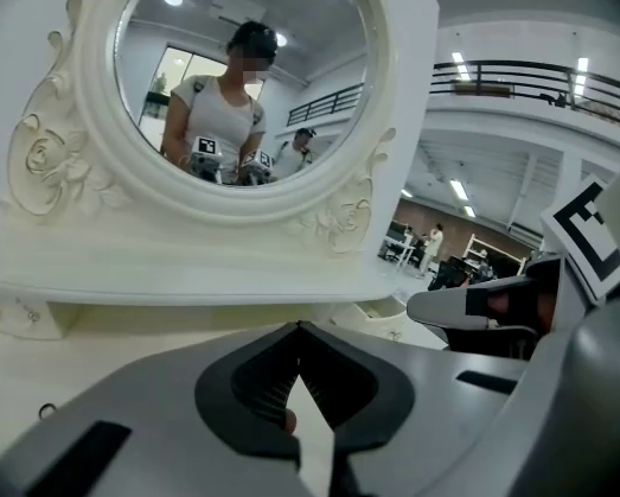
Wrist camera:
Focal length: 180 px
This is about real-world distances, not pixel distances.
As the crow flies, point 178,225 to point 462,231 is 566.3 cm.
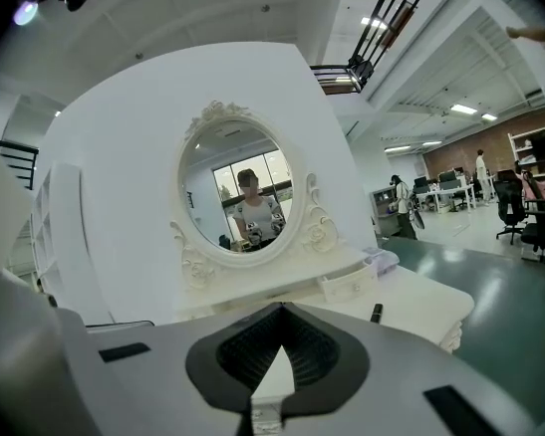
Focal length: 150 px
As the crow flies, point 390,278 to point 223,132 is 84.8 cm.
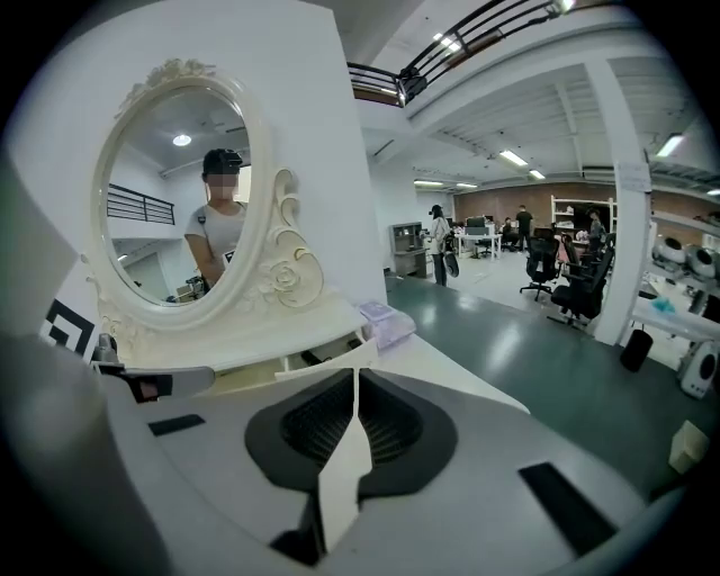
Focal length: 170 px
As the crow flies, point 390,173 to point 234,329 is 411.5 cm.
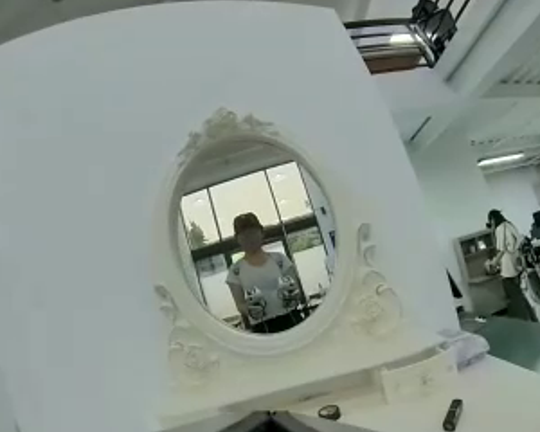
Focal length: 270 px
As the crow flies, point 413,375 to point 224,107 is 87.8 cm.
